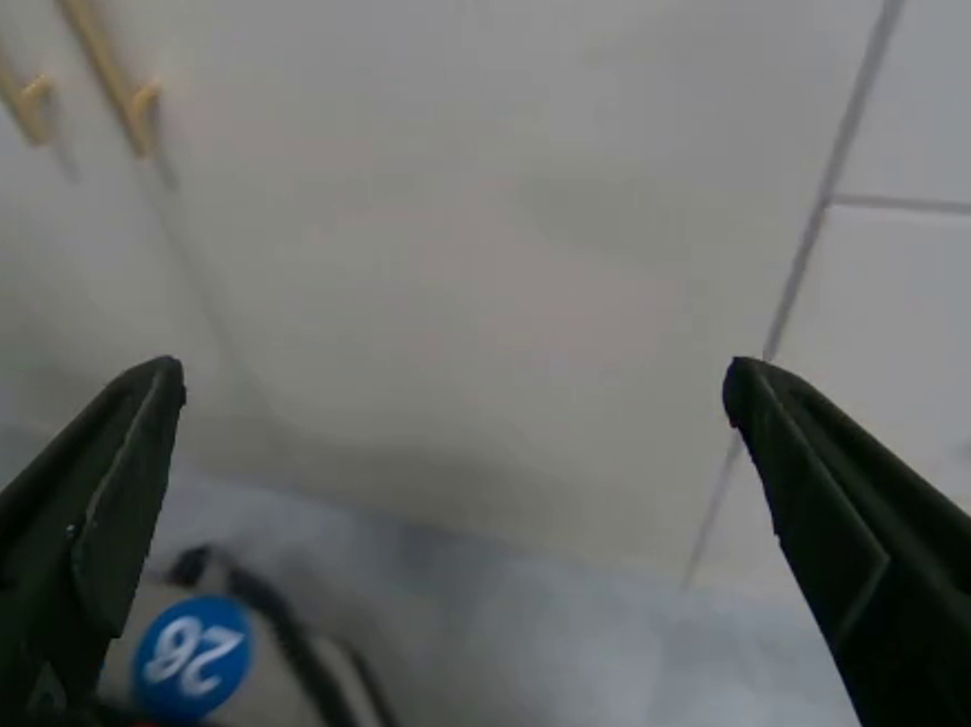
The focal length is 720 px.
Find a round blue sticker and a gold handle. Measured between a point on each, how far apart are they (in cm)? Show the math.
Round blue sticker: at (193, 650), depth ≈ 58.5 cm
Gold handle: at (129, 98), depth ≈ 40.9 cm
Gap across the image ≈ 37.9 cm
Depth gap = 58.5 - 40.9 = 17.6 cm
Straight-line distance = √(gap across the image² + depth gap²) = √(37.9² + 17.6²) = 41.8 cm
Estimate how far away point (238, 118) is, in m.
0.404
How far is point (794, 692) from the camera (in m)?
0.677
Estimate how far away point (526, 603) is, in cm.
77.4
